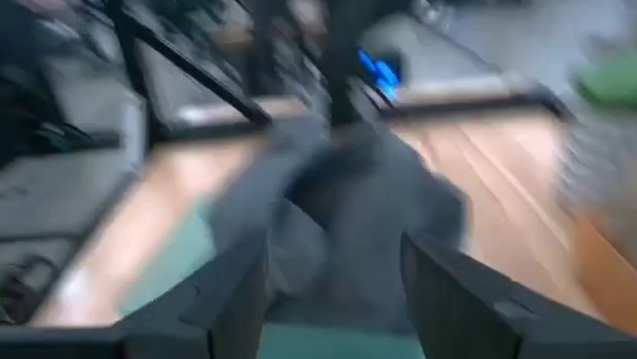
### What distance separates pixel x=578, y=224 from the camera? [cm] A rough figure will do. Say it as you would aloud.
thirty-eight centimetres

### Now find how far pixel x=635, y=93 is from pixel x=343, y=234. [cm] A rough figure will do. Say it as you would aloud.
thirty-five centimetres

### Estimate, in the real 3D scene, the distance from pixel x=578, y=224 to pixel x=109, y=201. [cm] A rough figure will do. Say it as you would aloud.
fifty-nine centimetres

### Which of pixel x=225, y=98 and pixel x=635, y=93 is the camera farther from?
pixel x=225, y=98

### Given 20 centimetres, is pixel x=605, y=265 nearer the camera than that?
no

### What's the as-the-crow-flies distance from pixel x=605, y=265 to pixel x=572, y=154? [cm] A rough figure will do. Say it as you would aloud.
eighteen centimetres

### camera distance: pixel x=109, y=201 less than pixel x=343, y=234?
no

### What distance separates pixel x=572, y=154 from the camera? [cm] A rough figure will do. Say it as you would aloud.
forty-eight centimetres

